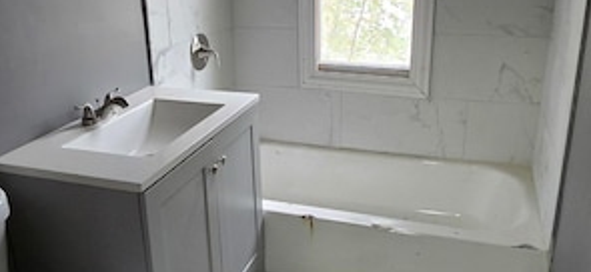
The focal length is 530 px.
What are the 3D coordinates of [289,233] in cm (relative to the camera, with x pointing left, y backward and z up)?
(3, -207, -37)

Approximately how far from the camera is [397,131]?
265cm

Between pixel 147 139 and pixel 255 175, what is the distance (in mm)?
404

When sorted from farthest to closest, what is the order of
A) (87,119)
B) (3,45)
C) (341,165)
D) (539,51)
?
(341,165), (539,51), (87,119), (3,45)

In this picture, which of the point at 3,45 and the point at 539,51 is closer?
the point at 3,45

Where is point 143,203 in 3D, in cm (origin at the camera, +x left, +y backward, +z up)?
(36, -125, -16)

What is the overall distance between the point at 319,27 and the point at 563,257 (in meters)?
1.52

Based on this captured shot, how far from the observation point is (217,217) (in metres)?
1.64

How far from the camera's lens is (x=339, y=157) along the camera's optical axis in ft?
8.96

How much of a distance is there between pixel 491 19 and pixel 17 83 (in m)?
1.88

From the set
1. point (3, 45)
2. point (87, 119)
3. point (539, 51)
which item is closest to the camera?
point (3, 45)

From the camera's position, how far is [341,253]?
2038mm

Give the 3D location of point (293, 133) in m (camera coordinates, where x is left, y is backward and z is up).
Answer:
(0.02, -2.84, 0.02)

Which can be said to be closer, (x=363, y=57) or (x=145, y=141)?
(x=145, y=141)

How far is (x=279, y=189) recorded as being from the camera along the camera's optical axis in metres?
2.72

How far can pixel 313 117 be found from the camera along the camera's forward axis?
2.77m

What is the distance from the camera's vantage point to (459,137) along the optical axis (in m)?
2.56

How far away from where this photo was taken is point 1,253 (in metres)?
1.19

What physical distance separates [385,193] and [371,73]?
592mm

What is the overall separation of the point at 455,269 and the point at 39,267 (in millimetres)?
1361

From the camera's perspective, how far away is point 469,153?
2.56m

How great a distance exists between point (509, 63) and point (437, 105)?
37 cm

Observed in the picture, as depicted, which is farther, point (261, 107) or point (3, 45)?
point (261, 107)
